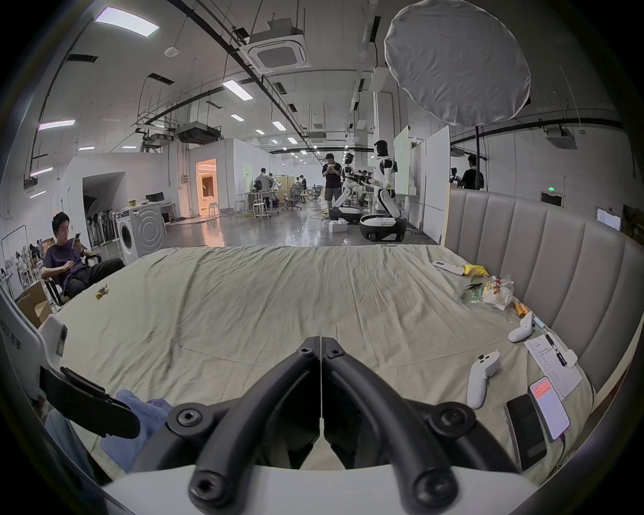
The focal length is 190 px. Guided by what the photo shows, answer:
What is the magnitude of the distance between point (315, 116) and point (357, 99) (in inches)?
73.61

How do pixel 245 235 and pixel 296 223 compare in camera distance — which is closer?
pixel 245 235

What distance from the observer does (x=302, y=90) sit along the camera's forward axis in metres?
4.999

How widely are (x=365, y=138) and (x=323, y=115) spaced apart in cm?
194.6

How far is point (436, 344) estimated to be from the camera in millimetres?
347

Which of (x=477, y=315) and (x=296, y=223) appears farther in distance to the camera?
(x=296, y=223)

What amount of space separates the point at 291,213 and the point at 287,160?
2.609 m

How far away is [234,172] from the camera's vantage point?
604.9cm

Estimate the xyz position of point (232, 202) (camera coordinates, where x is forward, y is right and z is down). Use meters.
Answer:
(6.339, -3.303, -2.048)

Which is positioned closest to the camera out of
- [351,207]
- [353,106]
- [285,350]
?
[285,350]

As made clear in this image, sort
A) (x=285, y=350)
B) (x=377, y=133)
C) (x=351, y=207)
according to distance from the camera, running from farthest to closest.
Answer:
(x=377, y=133) > (x=351, y=207) > (x=285, y=350)

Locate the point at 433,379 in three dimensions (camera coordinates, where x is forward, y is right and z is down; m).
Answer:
(0.266, 0.206, 0.225)

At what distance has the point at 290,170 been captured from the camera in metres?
6.725

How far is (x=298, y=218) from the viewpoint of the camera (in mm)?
5007

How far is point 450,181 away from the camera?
207.4 centimetres

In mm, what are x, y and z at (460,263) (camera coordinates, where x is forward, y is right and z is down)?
(731, 639, 27)

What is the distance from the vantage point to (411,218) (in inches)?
149.47

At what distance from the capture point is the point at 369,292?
1.891 feet

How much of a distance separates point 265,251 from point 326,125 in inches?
303.23

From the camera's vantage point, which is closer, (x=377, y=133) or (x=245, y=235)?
(x=245, y=235)

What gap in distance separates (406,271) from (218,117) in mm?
8309

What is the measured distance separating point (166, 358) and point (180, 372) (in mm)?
62

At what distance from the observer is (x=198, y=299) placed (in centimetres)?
52.5
